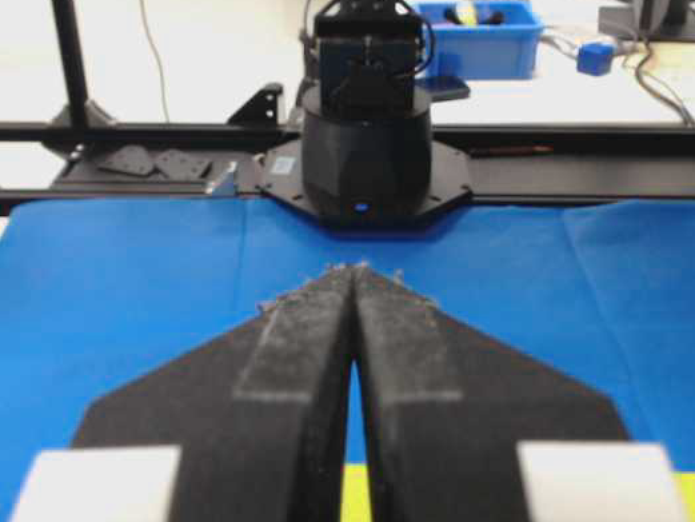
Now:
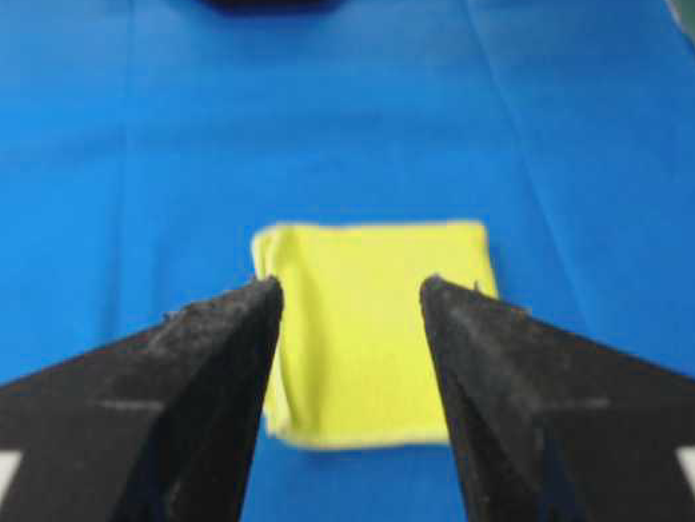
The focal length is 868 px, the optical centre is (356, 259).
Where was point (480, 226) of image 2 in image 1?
hidden
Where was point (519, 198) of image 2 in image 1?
hidden
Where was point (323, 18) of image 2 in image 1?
[427, 244]
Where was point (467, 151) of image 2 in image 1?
hidden
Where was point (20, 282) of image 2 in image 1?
hidden
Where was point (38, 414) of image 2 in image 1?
on the gripper
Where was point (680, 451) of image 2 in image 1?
on the gripper
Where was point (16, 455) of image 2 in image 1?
on the gripper
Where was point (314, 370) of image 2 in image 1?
out of view
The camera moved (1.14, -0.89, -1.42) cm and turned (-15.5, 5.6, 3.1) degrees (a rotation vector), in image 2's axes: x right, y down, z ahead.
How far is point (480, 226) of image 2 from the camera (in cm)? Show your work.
Match in image 1: hidden, so can't triangulate
Depth by eye ≈ 55.0 cm
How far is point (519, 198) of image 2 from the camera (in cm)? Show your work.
Match in image 1: hidden, so can't triangulate
Depth by eye ≈ 58.8 cm
